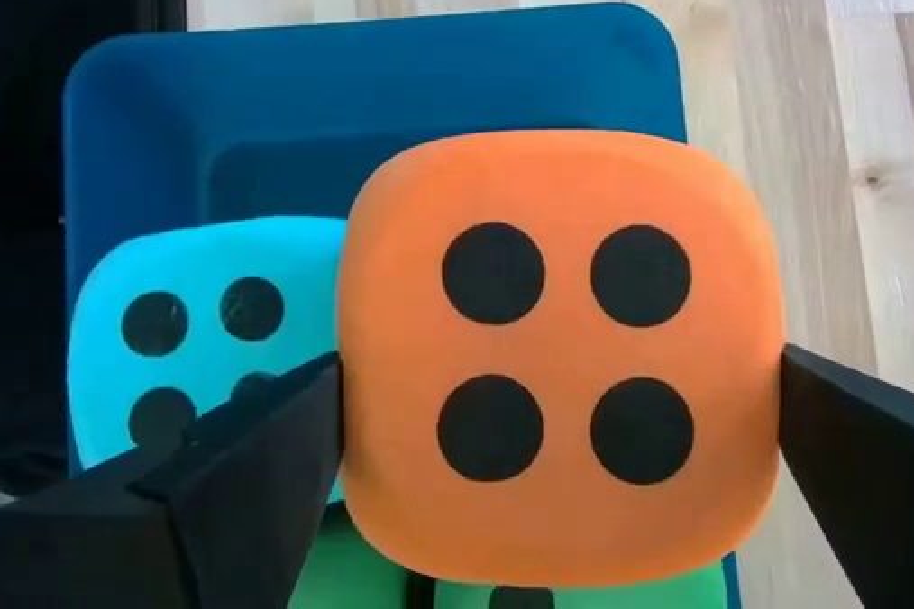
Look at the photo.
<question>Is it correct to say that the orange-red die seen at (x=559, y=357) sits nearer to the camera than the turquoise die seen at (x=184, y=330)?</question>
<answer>yes</answer>
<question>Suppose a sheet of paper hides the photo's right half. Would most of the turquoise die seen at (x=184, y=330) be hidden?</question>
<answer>no</answer>
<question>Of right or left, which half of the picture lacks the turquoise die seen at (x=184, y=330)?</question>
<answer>right</answer>
